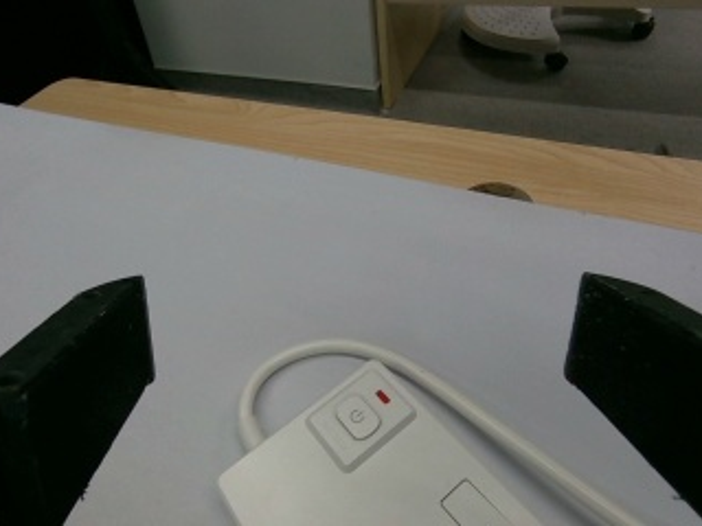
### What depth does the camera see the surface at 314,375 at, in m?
roughly 0.240 meters

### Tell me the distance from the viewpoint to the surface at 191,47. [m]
roughly 1.596 meters

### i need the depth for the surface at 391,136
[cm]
roughly 40.8 centimeters

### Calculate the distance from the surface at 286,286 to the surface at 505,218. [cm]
roughly 14.1 centimeters

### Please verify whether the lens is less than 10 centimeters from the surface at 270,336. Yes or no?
no

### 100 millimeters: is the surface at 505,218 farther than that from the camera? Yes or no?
yes

